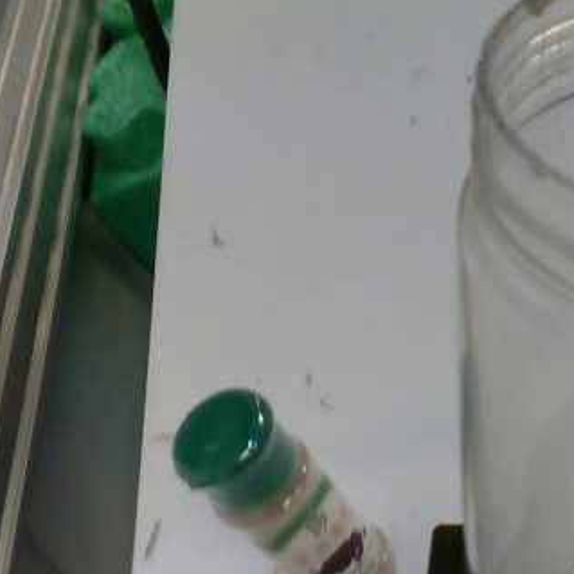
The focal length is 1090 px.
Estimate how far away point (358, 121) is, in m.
0.599
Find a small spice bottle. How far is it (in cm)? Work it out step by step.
Position in the image: (263, 483)
Edges: (254, 537), (320, 470)
Size in the image = sqrt((320 - 254)^2 + (537 - 470)^2) = 94 px
Actual size ≈ 3.1 cm
Distance = focal length * actual size / size in the image = 1090 * 3.1 / 94 = 35.9 cm
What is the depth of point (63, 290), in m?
0.761
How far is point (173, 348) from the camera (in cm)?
55.3
